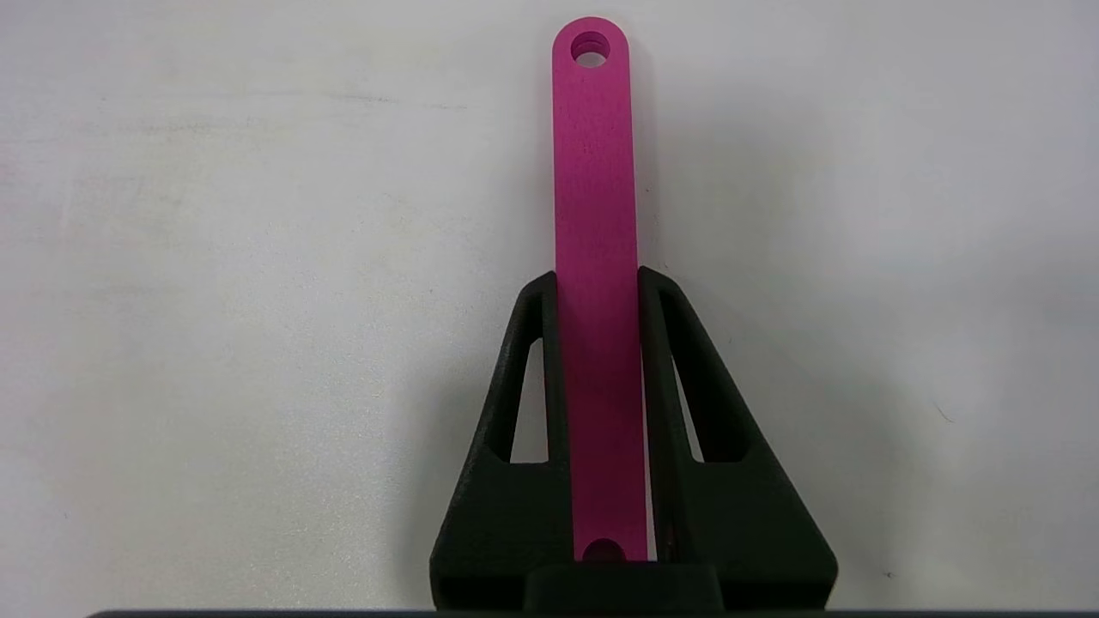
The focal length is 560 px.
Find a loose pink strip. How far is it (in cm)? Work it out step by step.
Position in the image: (597, 258)
Opposite edges: (557, 291), (637, 287)
Span in the image = √((637 - 557)² + (291 - 287)²) = 80 px
Real span ≈ 1.7 cm
Distance = focal length × real span / span in the image = 560 × 1.7 / 80 = 11.9 cm
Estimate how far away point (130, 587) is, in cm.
12.0
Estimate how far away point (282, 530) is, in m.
0.120
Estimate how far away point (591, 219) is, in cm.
11.9
